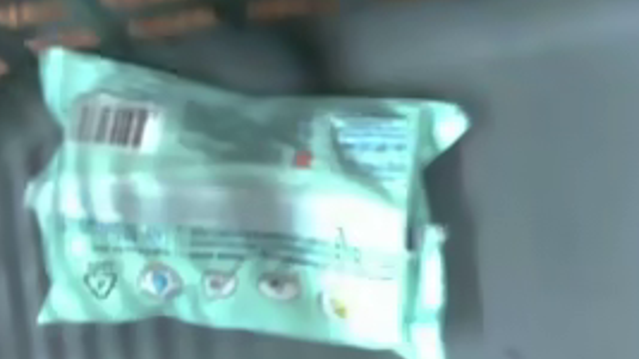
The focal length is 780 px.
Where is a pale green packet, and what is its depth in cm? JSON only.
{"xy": [230, 209], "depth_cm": 22.4}
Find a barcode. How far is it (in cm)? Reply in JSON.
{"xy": [116, 125], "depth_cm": 22.9}
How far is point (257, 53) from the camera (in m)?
0.253
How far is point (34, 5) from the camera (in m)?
0.211
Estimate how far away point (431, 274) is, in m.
0.235
